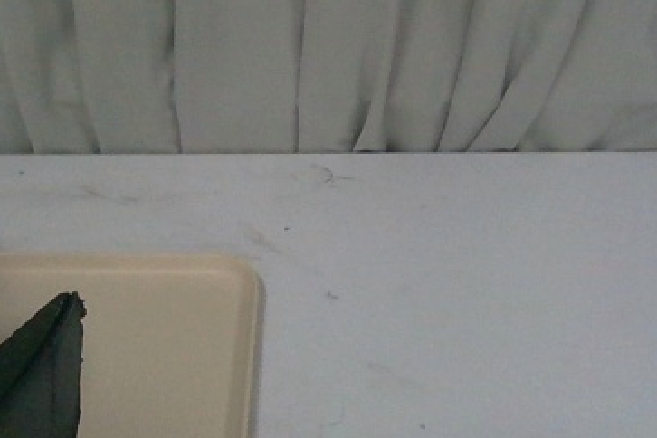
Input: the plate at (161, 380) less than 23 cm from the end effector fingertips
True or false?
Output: false
